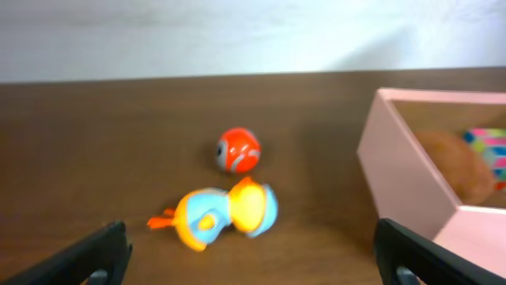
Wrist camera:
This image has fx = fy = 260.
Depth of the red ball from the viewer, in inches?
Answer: Approx. 12.3 inches.
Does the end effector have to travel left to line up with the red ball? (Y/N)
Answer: Y.
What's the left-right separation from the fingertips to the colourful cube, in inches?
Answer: 11.2 inches to the right.
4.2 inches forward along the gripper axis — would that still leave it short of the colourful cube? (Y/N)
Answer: Y.
